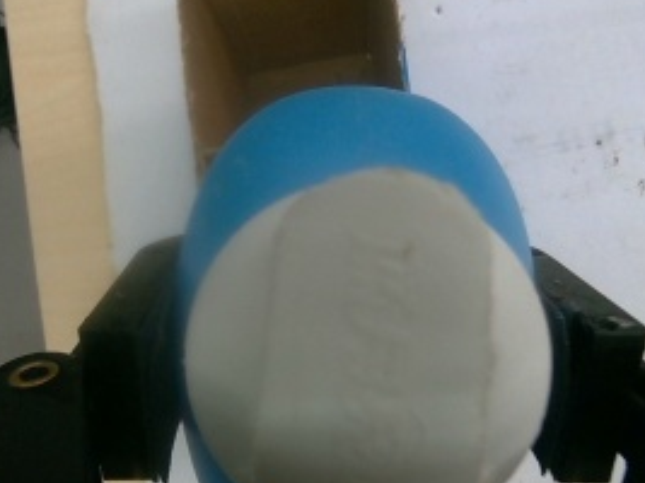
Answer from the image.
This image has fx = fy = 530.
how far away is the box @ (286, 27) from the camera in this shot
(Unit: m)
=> 0.343 m.
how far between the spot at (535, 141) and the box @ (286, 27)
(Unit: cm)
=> 19.3 cm.
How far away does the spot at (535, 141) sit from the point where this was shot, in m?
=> 0.388 m.
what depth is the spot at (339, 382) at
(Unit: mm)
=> 61 mm.
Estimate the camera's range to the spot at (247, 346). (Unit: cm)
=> 6.3 cm.
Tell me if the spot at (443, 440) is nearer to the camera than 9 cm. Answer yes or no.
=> Yes.
